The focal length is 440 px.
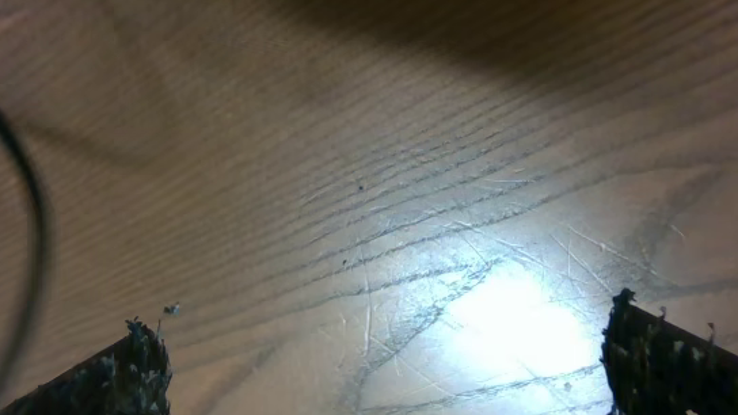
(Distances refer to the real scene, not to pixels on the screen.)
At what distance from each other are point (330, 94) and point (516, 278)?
107 mm

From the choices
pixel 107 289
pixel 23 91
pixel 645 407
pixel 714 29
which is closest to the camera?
pixel 645 407

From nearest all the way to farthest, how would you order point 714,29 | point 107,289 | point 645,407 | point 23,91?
1. point 645,407
2. point 714,29
3. point 23,91
4. point 107,289

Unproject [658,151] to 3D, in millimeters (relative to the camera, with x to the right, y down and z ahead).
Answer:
(105, -20, 158)

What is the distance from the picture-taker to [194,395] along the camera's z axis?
23.2 centimetres

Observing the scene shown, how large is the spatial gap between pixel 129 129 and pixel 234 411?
15.0 cm

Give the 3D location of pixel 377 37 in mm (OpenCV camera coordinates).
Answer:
(3, -63, 162)

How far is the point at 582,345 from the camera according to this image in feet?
0.61

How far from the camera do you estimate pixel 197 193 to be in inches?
7.66

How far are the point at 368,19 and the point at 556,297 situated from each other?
0.439 ft

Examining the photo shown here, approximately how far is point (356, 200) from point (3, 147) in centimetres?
16.9

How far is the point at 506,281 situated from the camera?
0.603 feet

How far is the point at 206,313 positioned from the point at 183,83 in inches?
4.27

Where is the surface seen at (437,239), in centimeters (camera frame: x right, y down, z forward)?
(2.8, 1.3, 18.3)

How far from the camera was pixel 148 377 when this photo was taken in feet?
0.30

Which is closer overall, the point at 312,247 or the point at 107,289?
the point at 312,247

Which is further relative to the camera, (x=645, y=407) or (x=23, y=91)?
(x=23, y=91)

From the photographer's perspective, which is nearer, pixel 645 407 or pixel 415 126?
pixel 645 407

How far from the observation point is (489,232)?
7.02 inches

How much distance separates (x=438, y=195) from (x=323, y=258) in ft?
0.19

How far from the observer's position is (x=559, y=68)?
15.5 centimetres

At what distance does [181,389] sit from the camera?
0.23 meters

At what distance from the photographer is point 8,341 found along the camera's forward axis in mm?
242
